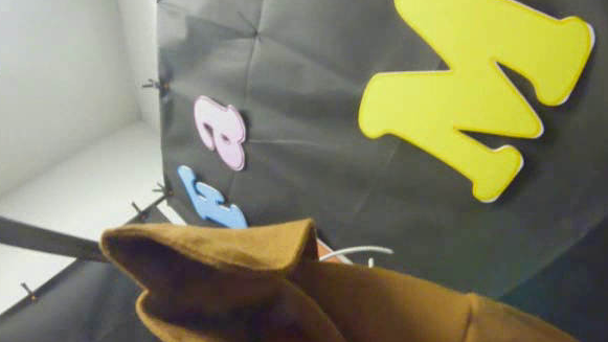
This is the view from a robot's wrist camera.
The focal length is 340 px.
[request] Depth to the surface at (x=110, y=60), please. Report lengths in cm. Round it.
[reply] 187 centimetres
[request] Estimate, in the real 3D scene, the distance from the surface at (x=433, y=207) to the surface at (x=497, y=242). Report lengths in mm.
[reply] 143 millimetres
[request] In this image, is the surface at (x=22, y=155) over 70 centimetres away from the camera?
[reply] Yep
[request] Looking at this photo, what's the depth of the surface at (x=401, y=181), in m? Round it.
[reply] 0.60 metres
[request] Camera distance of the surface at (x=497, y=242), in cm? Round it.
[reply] 51 centimetres
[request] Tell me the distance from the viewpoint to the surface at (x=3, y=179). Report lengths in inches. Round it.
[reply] 62 inches
